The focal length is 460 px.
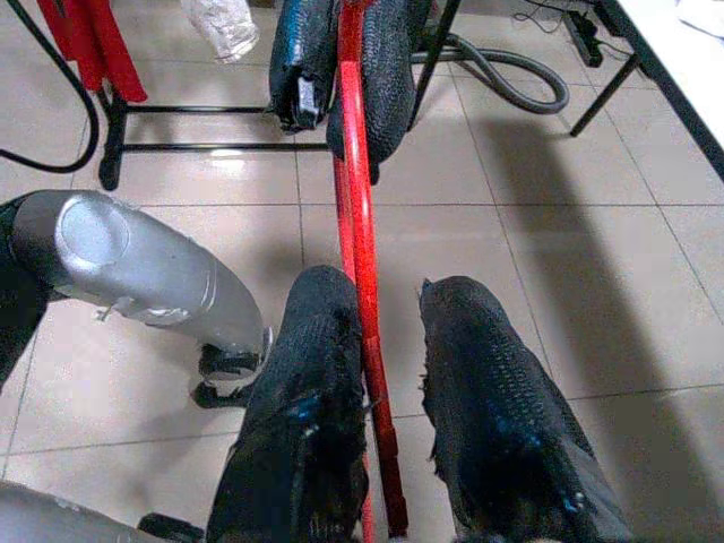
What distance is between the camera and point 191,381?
0.88 meters

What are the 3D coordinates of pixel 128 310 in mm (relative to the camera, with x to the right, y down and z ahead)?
(-208, 40, 410)

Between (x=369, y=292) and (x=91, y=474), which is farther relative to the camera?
(x=91, y=474)

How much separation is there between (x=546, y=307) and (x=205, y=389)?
78.6 centimetres

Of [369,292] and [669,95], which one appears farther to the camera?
[669,95]

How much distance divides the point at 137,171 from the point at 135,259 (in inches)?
33.14

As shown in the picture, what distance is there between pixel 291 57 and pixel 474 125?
4.540ft

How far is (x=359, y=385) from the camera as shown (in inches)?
2.81

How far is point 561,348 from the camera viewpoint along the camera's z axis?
104.2 cm

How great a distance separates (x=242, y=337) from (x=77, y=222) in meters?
0.27

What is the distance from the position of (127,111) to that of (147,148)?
131 mm

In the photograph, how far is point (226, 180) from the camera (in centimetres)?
114.6

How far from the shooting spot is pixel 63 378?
84.7 cm

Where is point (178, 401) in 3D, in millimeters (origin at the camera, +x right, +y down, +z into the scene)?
(-343, 256, 861)

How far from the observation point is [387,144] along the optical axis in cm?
8.6

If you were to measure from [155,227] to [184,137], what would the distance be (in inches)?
34.80

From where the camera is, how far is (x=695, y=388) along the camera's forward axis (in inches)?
41.29

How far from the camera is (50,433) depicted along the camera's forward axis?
2.637 feet

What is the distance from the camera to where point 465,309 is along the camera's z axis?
79mm

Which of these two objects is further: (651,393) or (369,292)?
(651,393)

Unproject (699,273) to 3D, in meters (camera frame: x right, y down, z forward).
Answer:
(0.920, 0.020, 1.224)

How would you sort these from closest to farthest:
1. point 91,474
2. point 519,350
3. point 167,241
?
point 519,350
point 167,241
point 91,474

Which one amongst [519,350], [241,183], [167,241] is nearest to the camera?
[519,350]
